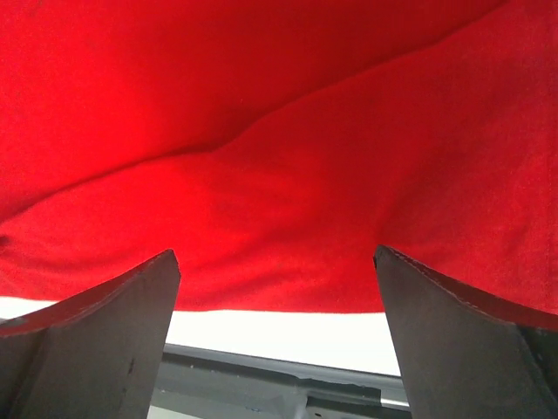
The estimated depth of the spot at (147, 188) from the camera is 186mm.
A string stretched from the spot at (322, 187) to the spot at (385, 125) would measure 39mm.
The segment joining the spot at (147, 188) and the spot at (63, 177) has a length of 63mm.
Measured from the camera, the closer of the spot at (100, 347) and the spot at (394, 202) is the spot at (100, 347).
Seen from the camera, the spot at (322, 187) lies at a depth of 149mm.
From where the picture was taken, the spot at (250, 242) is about 187mm away.
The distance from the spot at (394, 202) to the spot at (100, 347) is 116mm.
